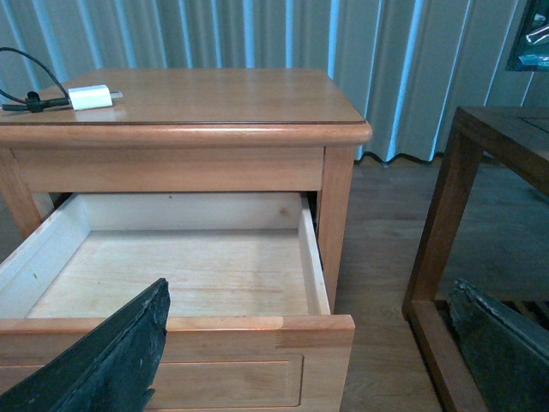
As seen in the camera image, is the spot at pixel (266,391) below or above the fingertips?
below
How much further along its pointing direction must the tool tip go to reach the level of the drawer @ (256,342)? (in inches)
4.0
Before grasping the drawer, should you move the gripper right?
no
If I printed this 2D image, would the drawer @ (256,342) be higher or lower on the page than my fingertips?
lower
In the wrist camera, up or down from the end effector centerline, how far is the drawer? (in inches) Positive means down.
+6.0
